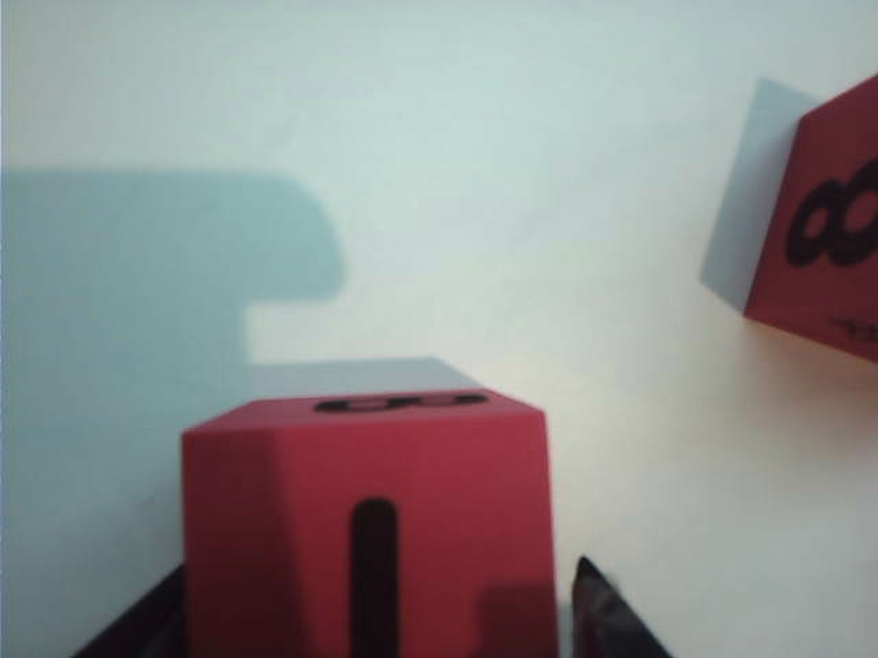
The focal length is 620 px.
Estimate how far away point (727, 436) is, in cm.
14.3
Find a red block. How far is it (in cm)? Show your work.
Pixel: (368, 535)
Endpoints: (186, 532), (551, 523)
Size in the image = sqrt((551 - 186)^2 + (532 - 523)^2) = 365 px
Physical size: about 4.9 cm
Distance = focal length * physical size / size in the image = 620 * 4.9 / 365 = 8.3 cm
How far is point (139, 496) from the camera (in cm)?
13.0
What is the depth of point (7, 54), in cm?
13.0
